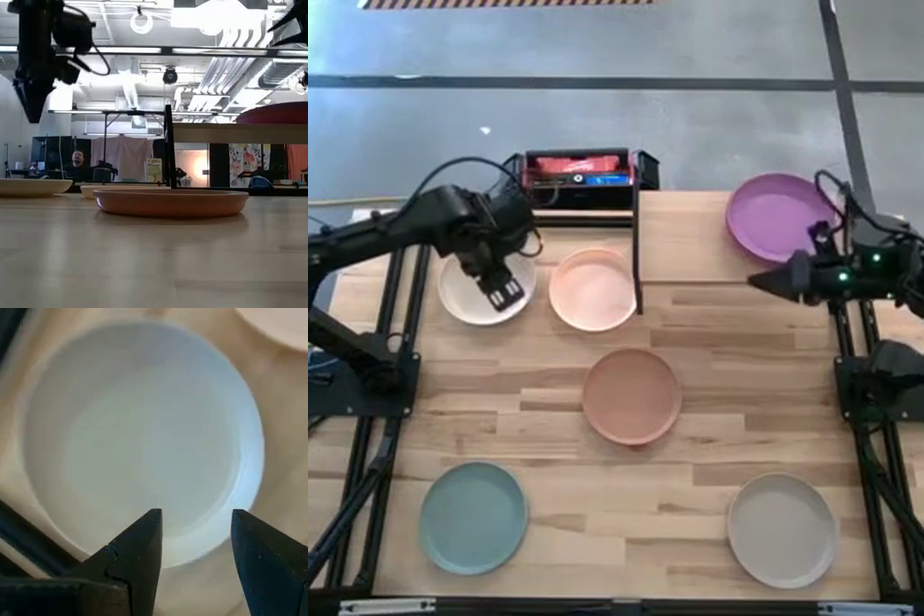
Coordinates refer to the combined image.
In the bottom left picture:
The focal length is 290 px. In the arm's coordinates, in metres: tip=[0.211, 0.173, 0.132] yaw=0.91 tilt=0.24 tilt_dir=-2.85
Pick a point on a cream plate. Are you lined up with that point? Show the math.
Cream plate: at (136, 443)
Going straight down, the gripper lands at: (220, 459)
Gap right in the picture ≈ -0.075 m
Gap up in the picture ≈ 0.013 m
Picture right, in the arm's axes = (cos(yaw), sin(yaw)) = (cos(0.91), sin(0.91)) = (0.614, 0.790)
Picture up, in the arm's axes = (-sin(yaw), cos(yaw)) = (-0.790, 0.614)
Move = gap right × picture right + gap up × picture up = -0.075 × (0.614, 0.790) + 0.013 × (-0.790, 0.614) = (-0.056, -0.051) m
New position = tip + move = (0.211, 0.173) + (-0.056, -0.051) = (0.155, 0.122) m
Distance to move = √((-0.056)² + (-0.051)²) = 0.076 m
Lined up (within 0.02 m)? 0.076 ≥ 0.02, so no
